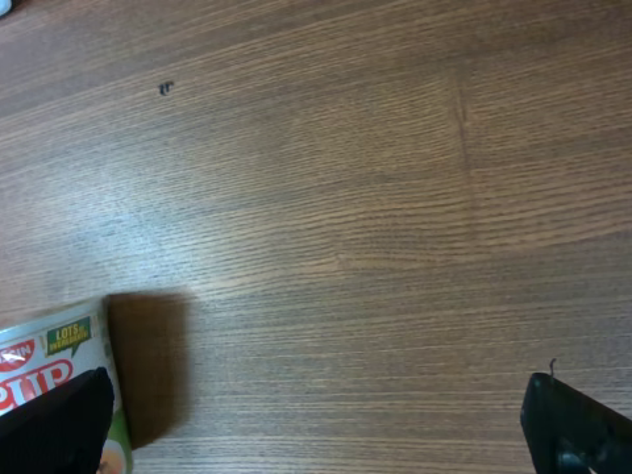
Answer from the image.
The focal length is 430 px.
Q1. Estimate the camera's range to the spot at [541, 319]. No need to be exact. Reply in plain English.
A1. The spot at [541, 319] sits about 21 cm away.

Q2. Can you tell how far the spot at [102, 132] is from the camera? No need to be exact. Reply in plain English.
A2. The camera is 28 cm from the spot at [102, 132].

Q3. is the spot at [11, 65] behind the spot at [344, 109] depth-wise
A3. yes

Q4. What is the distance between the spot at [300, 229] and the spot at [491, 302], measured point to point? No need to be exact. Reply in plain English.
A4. Close to 11 cm.

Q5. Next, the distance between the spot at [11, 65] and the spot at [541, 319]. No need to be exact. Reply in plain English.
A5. 38 cm

